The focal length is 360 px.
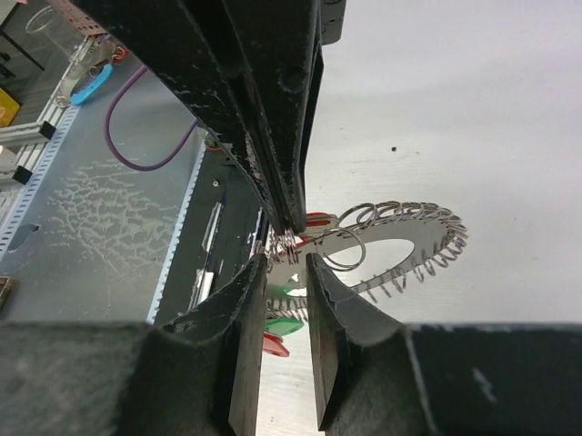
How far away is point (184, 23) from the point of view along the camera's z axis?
7.8 centimetres

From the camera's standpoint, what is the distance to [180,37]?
0.268 ft

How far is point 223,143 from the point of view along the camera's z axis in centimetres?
11.9

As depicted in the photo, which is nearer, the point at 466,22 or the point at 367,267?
the point at 367,267

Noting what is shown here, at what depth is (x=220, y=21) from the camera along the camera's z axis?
0.277 feet

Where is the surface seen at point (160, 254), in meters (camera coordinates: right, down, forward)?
(-0.175, 0.048, 0.476)

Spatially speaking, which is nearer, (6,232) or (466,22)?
(466,22)

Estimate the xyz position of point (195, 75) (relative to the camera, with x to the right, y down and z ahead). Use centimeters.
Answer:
(-2.5, -3.8, 9.4)

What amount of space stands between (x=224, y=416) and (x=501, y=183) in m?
0.396

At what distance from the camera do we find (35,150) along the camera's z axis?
70.2cm

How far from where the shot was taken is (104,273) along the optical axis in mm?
494

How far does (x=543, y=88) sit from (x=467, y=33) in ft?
0.449

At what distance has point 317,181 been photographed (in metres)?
0.451

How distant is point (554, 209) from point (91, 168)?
668mm

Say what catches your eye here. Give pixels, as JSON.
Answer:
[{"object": "keys", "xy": [284, 322]}]

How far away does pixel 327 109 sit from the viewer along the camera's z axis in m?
0.501

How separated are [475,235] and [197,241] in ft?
1.076

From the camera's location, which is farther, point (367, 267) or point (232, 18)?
point (367, 267)
